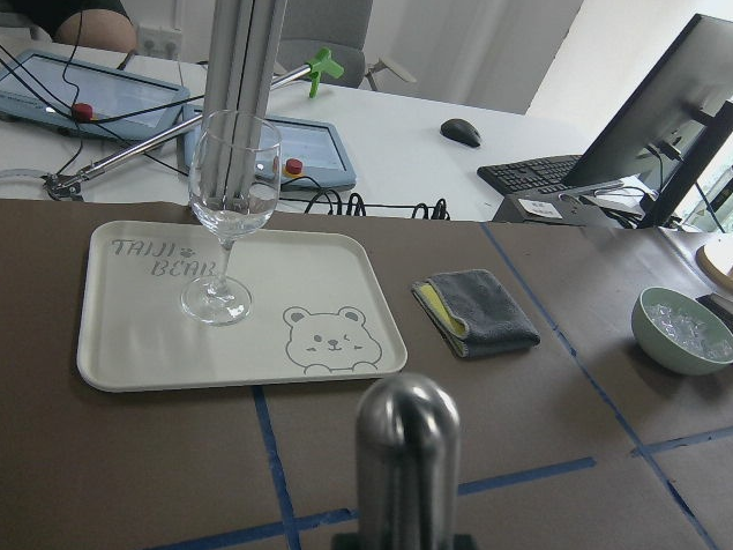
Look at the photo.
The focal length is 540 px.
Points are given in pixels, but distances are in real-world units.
The vector from pixel (331, 102) to pixel (431, 388) has a length of 125.7 cm.
Pixel (331, 102) has a depth from the camera of 129.5 cm.
The camera sees pixel (131, 148) at a depth of 85.1 cm.
In this photo, of pixel (435, 363) and pixel (559, 332), the more distant one is pixel (559, 332).
Going straight from pixel (435, 363) to pixel (19, 117) covers 76.8 cm.
From where the picture was taken, pixel (19, 117) is about 85.3 cm away.
